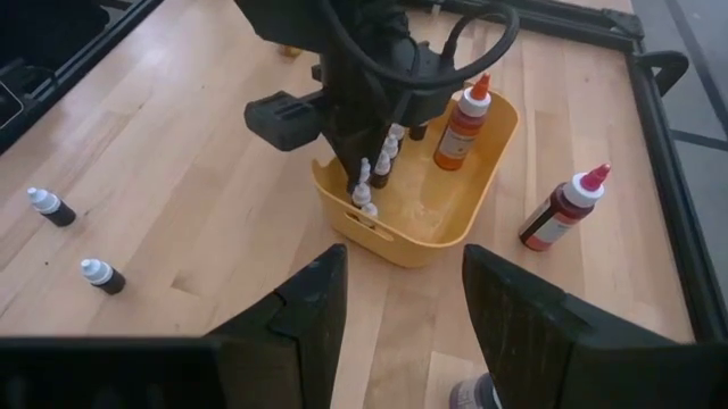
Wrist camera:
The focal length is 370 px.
How far apart are the spot at 703,34 and the spot at 36,381 in real space, point to point? -> 341.5 centimeters
Straight-line distance, the spot at 687,80 to the spot at 428,92? -> 263.0 centimeters
Given the spot at 289,223 and the spot at 91,80, return the one closer to the camera. -> the spot at 289,223
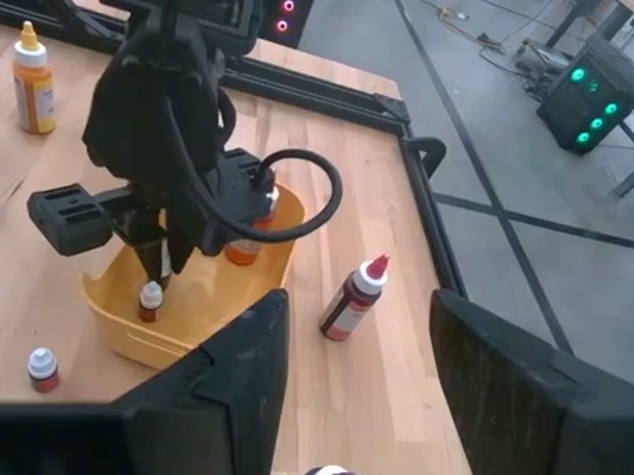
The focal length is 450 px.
How far apart are the spot at 229,183 and the spot at 598,66 in real space, point to point? -> 386.4 centimeters
Straight-line distance, the spot at 169,383 to the spot at 598,80? -> 398.0 centimeters
Given the spot at 169,383 and the spot at 202,56, return the one closer to the camera. -> the spot at 169,383
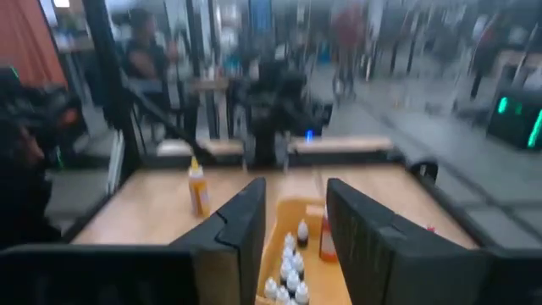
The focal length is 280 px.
How far apart are the spot at 383,230 and the spot at 494,141 in real space, point to point? -> 378.3 centimeters
Straight-line distance, the spot at 296,164 to the spot at 439,46? -> 414.4 centimeters
Given the spot at 439,46 and the spot at 494,141, return the one closer to the camera. -> the spot at 494,141
